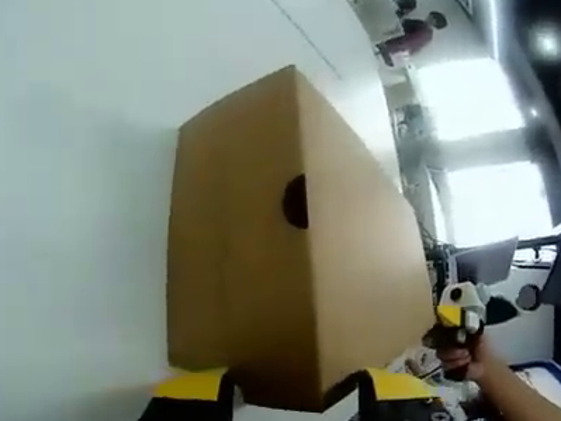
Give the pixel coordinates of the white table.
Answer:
[9, 224]

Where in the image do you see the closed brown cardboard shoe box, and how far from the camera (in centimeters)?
(276, 238), 11.6 centimeters

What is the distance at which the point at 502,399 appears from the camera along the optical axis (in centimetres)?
32.7

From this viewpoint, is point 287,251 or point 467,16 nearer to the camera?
point 287,251

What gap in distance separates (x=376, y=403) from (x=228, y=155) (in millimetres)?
126

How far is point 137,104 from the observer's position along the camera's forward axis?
16.3 centimetres

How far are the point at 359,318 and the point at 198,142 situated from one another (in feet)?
0.421

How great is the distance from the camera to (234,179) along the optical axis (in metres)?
0.141

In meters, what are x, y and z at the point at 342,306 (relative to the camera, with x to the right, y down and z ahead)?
(0.025, 0.038, 0.113)

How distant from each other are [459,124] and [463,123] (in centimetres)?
8.3

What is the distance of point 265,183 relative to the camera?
12.9 centimetres

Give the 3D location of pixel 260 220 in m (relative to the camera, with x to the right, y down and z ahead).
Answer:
(-0.008, 0.004, 0.123)

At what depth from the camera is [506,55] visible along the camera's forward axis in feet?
11.141

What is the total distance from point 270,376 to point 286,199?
2.76 inches

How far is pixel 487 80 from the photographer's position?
383.8 centimetres

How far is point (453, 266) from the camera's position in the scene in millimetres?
819

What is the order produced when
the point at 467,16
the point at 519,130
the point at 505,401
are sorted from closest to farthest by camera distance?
the point at 505,401, the point at 519,130, the point at 467,16

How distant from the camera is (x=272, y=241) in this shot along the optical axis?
0.382 ft

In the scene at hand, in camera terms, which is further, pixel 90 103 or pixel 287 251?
pixel 90 103
